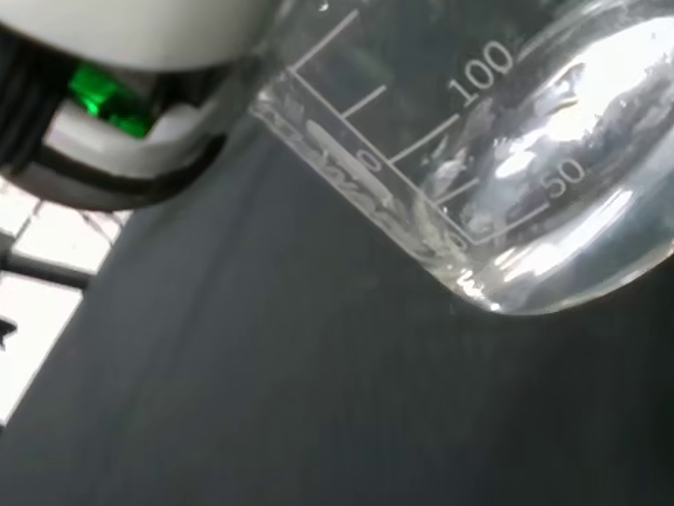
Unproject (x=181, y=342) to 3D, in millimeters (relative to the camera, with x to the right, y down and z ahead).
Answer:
(-71, 41, 377)

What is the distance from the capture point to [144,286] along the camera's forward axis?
509 mm

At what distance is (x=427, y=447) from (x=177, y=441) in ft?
0.481

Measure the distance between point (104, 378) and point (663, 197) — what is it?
371 millimetres

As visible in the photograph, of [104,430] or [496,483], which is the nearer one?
[496,483]

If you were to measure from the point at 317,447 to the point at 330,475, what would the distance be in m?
0.014

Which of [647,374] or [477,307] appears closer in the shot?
[647,374]

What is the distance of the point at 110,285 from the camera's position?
596 millimetres

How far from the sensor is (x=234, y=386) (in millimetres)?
295

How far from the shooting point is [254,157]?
489 mm

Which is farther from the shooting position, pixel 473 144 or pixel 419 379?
pixel 419 379

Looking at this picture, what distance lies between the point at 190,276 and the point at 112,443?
0.104m

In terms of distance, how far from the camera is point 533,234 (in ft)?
0.444

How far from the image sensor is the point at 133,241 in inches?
25.04

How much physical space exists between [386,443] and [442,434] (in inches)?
0.74

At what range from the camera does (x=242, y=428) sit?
0.267 m

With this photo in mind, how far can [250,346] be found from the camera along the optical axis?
1.002ft

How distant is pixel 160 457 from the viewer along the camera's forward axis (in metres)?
0.309

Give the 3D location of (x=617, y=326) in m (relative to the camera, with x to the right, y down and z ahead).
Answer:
(0.053, 0.014, 0.161)

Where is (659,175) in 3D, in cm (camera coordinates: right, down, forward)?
(4.9, -1.2, 13.0)

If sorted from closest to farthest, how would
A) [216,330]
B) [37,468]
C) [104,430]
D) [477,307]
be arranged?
1. [477,307]
2. [216,330]
3. [104,430]
4. [37,468]

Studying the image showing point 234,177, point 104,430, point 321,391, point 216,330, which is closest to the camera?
point 321,391

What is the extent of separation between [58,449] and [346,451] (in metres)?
0.270
